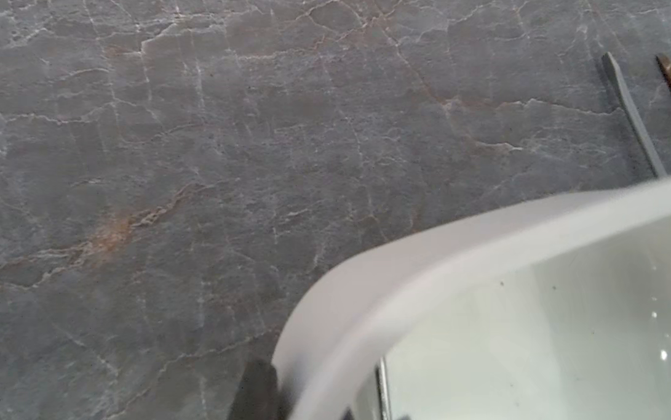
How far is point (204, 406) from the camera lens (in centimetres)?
15.5

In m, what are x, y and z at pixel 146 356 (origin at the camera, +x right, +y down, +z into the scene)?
(-0.069, 0.049, 0.151)

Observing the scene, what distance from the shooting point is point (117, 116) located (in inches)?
6.06

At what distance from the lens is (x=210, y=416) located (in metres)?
0.156

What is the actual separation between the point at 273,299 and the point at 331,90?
8.8cm

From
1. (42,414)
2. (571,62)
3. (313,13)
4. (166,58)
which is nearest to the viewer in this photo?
(42,414)

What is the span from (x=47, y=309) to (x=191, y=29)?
0.386ft

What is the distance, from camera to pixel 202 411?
15.5 centimetres

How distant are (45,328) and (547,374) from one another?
0.188 m

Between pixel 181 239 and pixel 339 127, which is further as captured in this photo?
pixel 339 127

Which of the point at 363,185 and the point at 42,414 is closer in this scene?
the point at 42,414

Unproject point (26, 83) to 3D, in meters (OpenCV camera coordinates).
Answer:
(-0.123, -0.046, 0.144)

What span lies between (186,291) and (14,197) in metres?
0.073

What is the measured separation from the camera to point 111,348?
0.483ft

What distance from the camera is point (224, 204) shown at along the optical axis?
0.539 feet

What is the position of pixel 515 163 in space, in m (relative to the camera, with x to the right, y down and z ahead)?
(0.082, -0.022, 0.207)

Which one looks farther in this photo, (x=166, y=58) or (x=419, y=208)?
(x=419, y=208)

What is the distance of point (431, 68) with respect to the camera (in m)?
0.200

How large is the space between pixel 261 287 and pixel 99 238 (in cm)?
6.4

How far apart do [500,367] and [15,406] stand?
6.84 inches

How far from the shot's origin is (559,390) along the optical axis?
185 millimetres

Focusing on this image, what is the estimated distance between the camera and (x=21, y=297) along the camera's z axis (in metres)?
0.139

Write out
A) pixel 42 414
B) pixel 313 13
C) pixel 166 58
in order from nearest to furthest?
pixel 42 414 < pixel 166 58 < pixel 313 13
